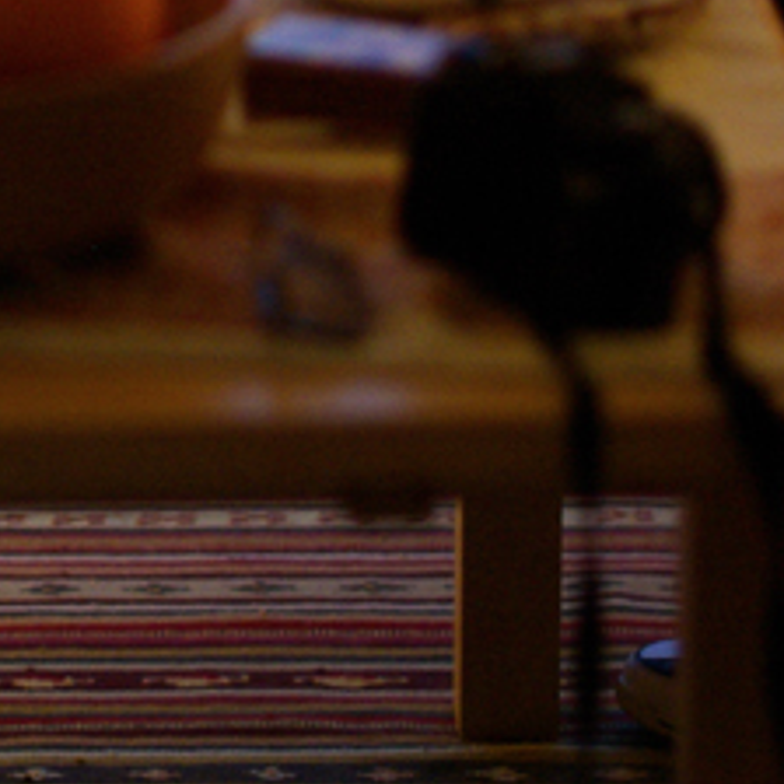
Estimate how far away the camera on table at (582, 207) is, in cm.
260.8
